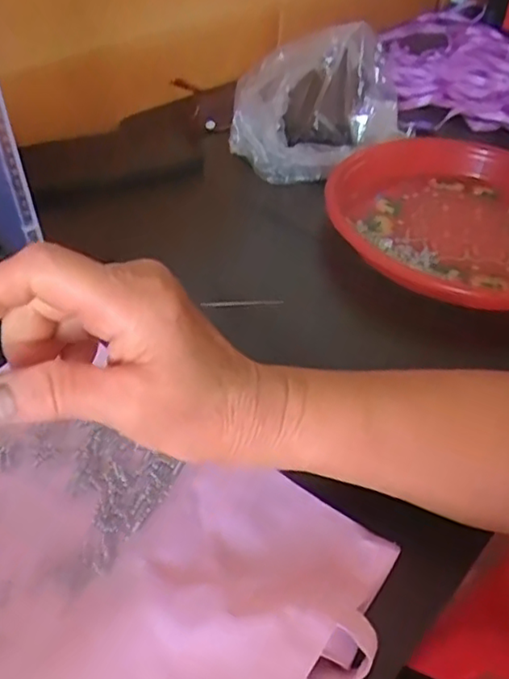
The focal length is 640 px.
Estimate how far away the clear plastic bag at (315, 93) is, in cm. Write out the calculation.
Edge pixels: (229, 150), (393, 85)
True size ≈ 16.0 cm
Size in the image = √((393 − 229)² + (150 − 85)²) = 176 px
Distance = focal length × true size ÷ size in the image = 640 × 16.0 ÷ 176 = 58.2 cm
